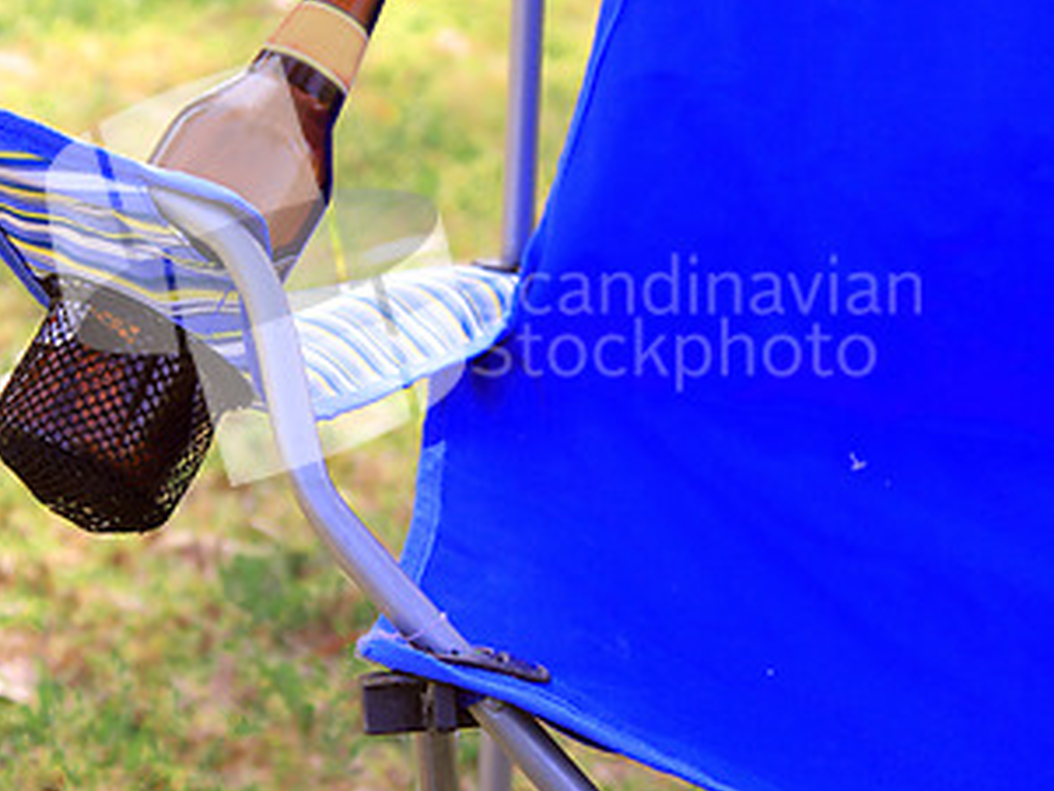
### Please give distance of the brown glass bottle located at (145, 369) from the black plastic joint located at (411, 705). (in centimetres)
14.6 cm

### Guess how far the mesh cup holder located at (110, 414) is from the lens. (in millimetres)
1114 mm

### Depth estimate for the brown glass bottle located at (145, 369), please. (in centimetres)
111.9 cm

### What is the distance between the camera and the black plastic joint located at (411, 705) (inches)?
42.9 in

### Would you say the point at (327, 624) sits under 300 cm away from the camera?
yes

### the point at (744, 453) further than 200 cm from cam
no

